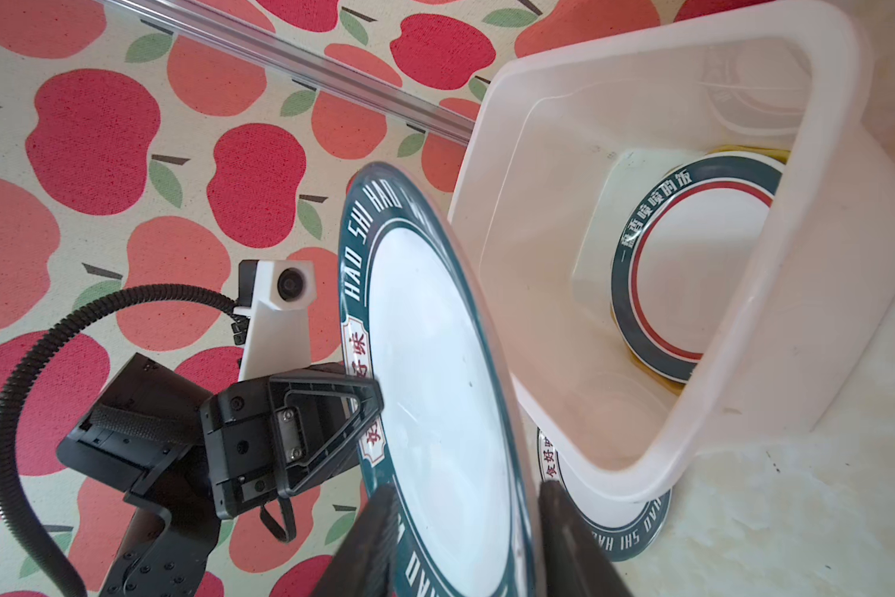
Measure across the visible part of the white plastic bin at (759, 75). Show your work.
Real size ≈ 25.2 cm
Edge pixels: (621, 35), (776, 439)
Size in the image = √((776 - 621)² + (439 - 35)²) = 433 px
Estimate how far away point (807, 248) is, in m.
0.174
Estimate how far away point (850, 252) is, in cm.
19.7
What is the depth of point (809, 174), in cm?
14.7
